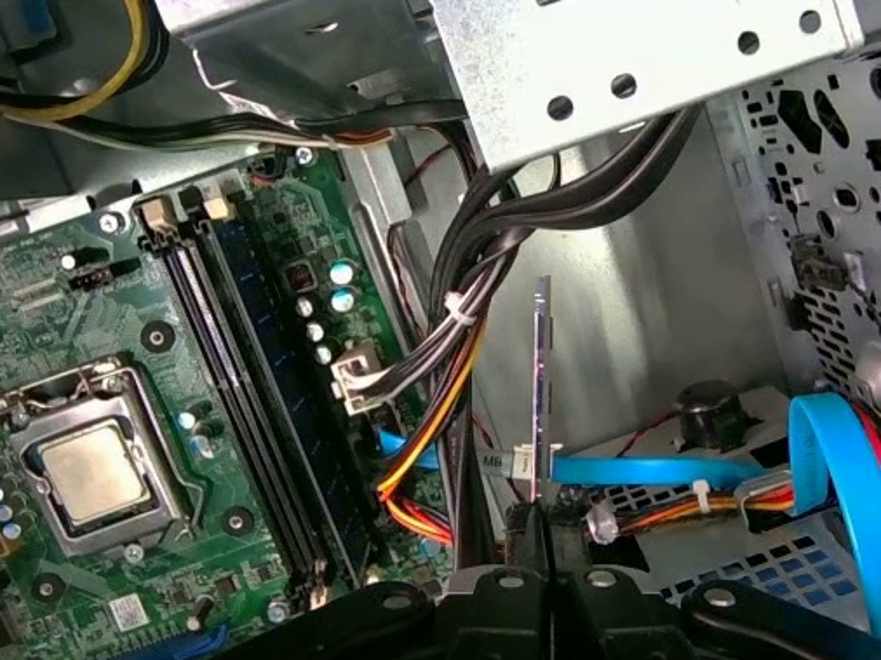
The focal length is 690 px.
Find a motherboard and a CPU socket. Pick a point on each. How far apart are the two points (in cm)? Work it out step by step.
Motherboard: pixel (168, 498), depth ≈ 25.3 cm
CPU socket: pixel (87, 439), depth ≈ 24.7 cm
Gap across the image ≈ 3.5 cm
Depth gap = 25.3 - 24.7 = 0.6 cm
Total distance = √(gap across the image² + depth gap²) = √(3.5² + 0.6²) = 3.6 cm
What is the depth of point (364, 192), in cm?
25.0
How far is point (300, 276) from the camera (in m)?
0.249
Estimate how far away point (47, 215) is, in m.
0.240
